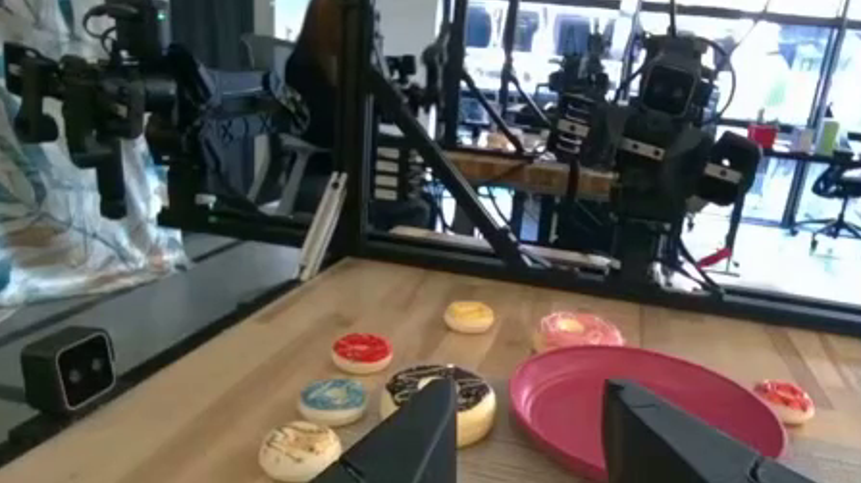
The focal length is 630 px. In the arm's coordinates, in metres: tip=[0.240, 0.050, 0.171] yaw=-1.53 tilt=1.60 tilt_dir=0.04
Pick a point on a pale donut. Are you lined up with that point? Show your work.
Pale donut: pixel (299, 451)
Going straight down, the gripper lands: below the image
Gap right in the image ≈ -0.112 m
Gap up in the image ≈ 0.226 m
Image right, in the arm's axes = (cos(yaw), sin(yaw)) = (cos(-1.53), sin(-1.53)) = (0.041, -0.999)
Image up, in the arm's axes = (-sin(yaw), cos(yaw)) = (0.999, 0.041)
Move = gap right × image right + gap up × image up = -0.112 × (0.041, -0.999) + 0.226 × (0.999, 0.041) = (0.221, 0.121) m
Target = tip + move = (0.240, 0.050) + (0.221, 0.121) = (0.461, 0.171) m
Distance to move = √(0.221² + 0.121²) = 0.252 m
Lined up (within 0.02 m)? 0.252 ≥ 0.02, so no
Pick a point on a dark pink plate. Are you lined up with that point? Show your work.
Dark pink plate: pixel (559, 378)
Going straight down, the gripper lands: below the image
Gap right in the image ≈ 0.059 m
Gap up in the image ≈ 0.365 m
Image right, in the arm's axes = (cos(yaw), sin(yaw)) = (cos(-1.53), sin(-1.53)) = (0.041, -0.999)
Image up, in the arm's axes = (-sin(yaw), cos(yaw)) = (0.999, 0.041)
Move = gap right × image right + gap up × image up = 0.059 × (0.041, -0.999) + 0.365 × (0.999, 0.041) = (0.367, -0.044) m
Target = tip + move = (0.240, 0.050) + (0.367, -0.044) = (0.607, 0.006) m
Distance to move = √(0.367² + (-0.044)²) = 0.370 m
Lined up (within 0.02 m)? 0.370 ≥ 0.02, so no
